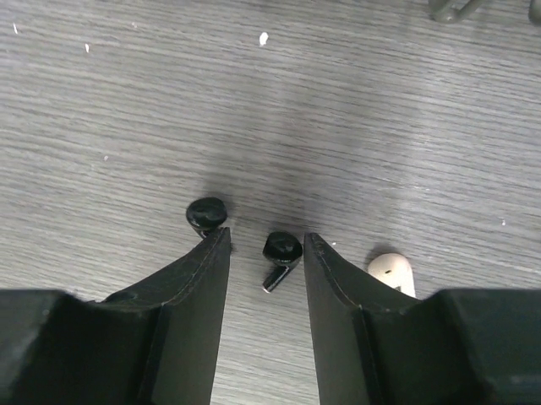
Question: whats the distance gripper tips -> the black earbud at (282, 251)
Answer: 0.9 cm

